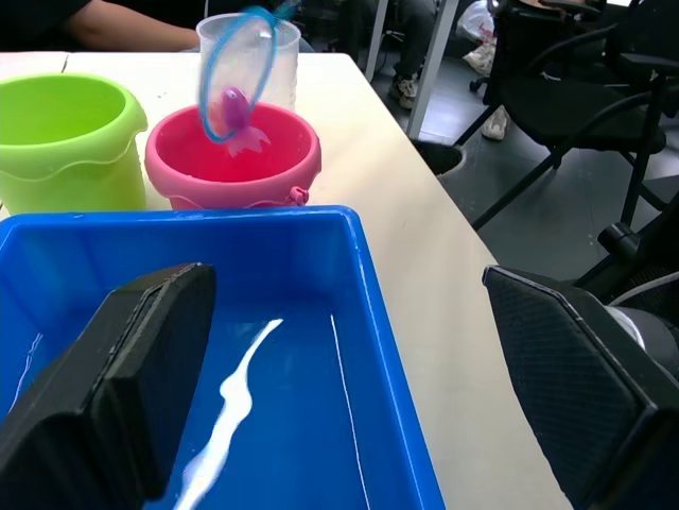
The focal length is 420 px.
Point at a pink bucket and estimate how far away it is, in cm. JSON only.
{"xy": [183, 175], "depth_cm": 24.3}
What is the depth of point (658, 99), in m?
0.905
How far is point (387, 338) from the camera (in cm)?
18.9
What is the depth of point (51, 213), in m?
0.231
